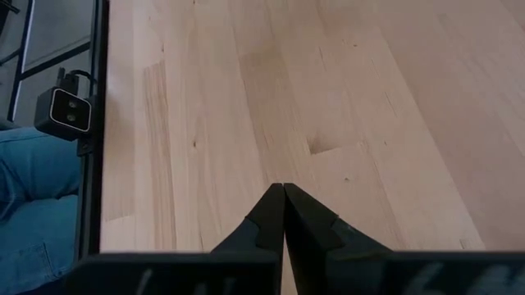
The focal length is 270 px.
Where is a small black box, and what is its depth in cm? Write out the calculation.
Location: (62, 114)
Edges: (56, 136), (70, 93)
Size in pixels = sqrt((70 - 56)**2 + (136 - 93)**2) = 45 px
Physical size ~ 5.1 cm
Depth = focal length * physical size / size in pixels = 270 * 5.1 / 45 = 30.6 cm
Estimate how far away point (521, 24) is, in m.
0.21
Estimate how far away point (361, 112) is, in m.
0.23
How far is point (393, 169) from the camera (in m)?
0.21
